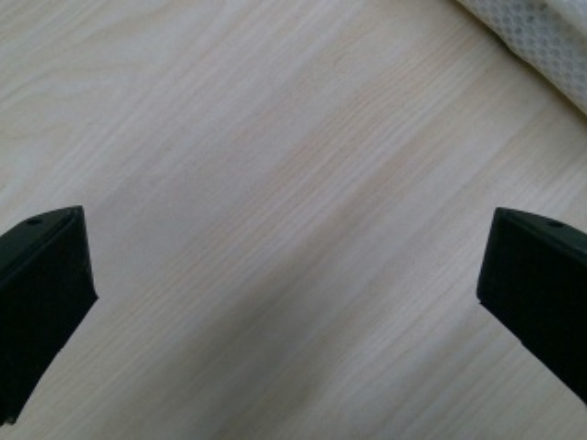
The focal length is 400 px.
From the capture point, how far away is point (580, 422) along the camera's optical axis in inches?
6.15

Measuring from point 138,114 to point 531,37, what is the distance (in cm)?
16.2

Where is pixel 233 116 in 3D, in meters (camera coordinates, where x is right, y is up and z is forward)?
(-0.025, 0.043, 0.163)

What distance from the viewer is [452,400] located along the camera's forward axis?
0.500ft

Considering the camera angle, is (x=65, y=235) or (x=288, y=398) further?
(x=288, y=398)

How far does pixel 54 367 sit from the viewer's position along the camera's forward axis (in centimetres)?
13.8

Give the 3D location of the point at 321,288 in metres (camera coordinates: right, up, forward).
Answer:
(0.010, -0.026, 0.154)

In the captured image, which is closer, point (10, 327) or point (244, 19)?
point (10, 327)

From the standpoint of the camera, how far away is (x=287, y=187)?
0.524 ft

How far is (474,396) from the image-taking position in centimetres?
15.4

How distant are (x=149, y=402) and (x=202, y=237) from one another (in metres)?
0.063

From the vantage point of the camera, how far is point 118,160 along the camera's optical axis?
15.4 cm

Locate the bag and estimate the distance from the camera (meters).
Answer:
(580, 55), 0.163 meters

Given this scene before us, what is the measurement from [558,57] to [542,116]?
23 mm

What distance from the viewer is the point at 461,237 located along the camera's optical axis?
16.4 centimetres

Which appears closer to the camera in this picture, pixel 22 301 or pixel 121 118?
pixel 22 301

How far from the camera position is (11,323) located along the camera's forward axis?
60mm
